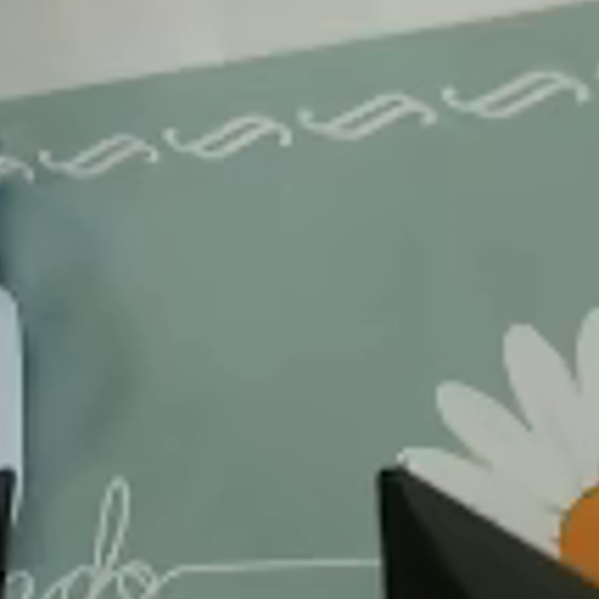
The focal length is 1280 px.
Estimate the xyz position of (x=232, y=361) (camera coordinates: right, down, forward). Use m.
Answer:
(-0.018, 0.016, 0.343)

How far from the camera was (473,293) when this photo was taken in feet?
1.067

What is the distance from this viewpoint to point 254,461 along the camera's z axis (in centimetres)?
34.8

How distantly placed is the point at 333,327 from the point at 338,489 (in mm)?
45

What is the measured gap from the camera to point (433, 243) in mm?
325

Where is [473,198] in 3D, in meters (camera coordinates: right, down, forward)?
(0.042, -0.025, 0.320)

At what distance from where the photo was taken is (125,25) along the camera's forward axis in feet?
1.077

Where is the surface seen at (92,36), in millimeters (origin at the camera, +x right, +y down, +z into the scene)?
(-54, -69, 331)

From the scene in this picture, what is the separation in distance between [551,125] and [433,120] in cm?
2.8

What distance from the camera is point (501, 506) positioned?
337mm

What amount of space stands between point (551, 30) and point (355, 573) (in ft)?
0.494

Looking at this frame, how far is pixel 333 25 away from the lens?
31.7 cm

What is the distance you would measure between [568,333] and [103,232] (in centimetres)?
12.3

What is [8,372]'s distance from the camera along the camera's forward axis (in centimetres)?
34.5

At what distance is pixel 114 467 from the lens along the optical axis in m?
0.358

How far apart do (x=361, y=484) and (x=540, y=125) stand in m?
0.104

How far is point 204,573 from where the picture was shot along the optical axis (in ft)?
1.181

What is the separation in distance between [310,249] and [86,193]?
2.47 inches
